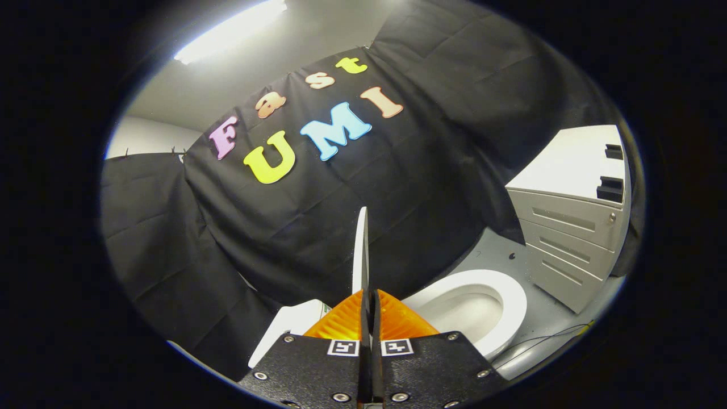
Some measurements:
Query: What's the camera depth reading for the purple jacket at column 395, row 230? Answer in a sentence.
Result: I can't spot any purple jacket.
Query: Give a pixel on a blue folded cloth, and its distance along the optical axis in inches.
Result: I can't spot any blue folded cloth.
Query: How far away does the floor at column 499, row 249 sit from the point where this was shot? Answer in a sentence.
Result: Looking through the camera, the floor at column 499, row 249 is about 40.4 inches away.
